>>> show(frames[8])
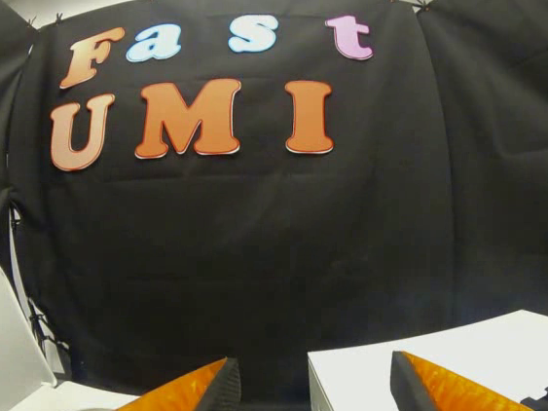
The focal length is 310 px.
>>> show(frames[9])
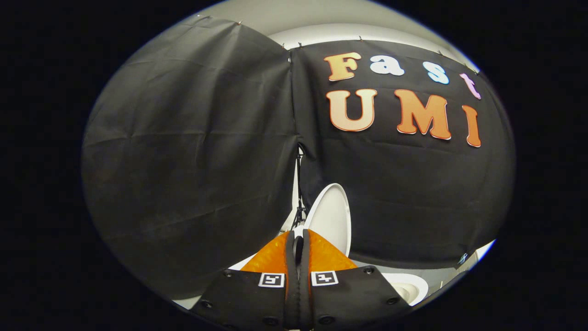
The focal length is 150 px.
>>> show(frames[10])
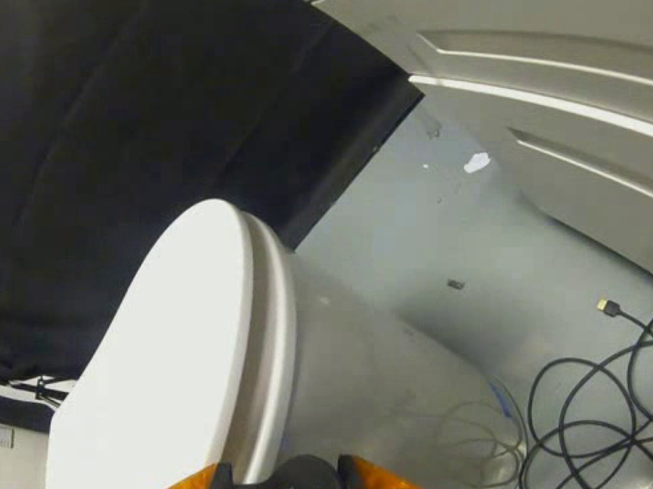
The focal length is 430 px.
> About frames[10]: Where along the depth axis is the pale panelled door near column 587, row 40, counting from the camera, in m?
Looking through the camera, the pale panelled door near column 587, row 40 is about 0.14 m away.
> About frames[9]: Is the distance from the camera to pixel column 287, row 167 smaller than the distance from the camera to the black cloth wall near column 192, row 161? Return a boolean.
False
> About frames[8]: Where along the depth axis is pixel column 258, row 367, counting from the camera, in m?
Pixel column 258, row 367 has a depth from the camera of 1.05 m.
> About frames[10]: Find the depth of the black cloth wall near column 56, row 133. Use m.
By my estimate, the black cloth wall near column 56, row 133 is 0.79 m from the camera.
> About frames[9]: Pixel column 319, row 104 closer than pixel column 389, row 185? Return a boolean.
False
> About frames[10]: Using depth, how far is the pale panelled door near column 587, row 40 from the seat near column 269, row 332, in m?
Taking depth into account, the pale panelled door near column 587, row 40 and the seat near column 269, row 332 are 0.20 m apart.
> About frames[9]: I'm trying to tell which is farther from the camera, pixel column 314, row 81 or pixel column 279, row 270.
For pixel column 314, row 81 versus pixel column 279, row 270, the deeper object is pixel column 314, row 81.
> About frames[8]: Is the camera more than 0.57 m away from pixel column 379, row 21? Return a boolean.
True
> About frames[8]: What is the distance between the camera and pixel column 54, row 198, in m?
The distance between the camera and pixel column 54, row 198 comes out to 1.12 m.
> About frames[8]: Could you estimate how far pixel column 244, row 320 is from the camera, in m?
The depth of pixel column 244, row 320 is 1.06 m.
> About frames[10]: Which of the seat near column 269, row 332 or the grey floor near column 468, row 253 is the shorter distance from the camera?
Of the seat near column 269, row 332 and the grey floor near column 468, row 253, the shallower in depth is the seat.
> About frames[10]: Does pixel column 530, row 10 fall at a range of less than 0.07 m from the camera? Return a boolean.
False
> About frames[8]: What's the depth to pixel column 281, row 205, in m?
Measured from the camera, pixel column 281, row 205 is 1.06 m away.
